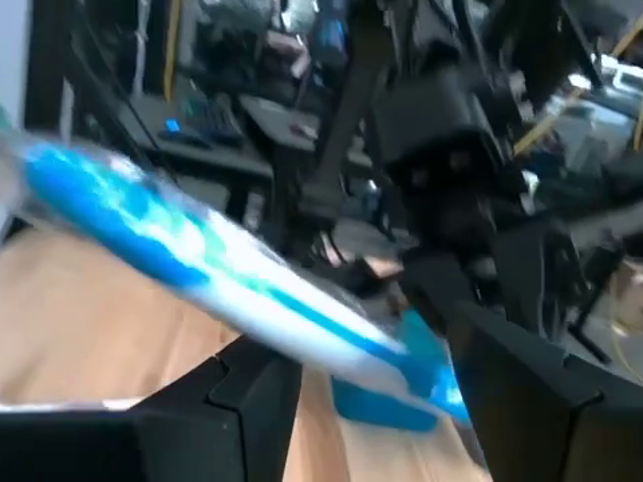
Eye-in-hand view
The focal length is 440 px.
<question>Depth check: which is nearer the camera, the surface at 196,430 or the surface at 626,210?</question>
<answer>the surface at 196,430</answer>
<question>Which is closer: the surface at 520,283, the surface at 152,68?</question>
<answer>the surface at 520,283</answer>
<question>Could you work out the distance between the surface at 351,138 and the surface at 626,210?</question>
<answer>about 42.8 centimeters</answer>
